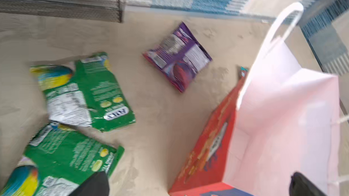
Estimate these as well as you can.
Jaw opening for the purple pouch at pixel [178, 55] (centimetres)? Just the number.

11.9

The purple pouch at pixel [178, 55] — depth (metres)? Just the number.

0.482

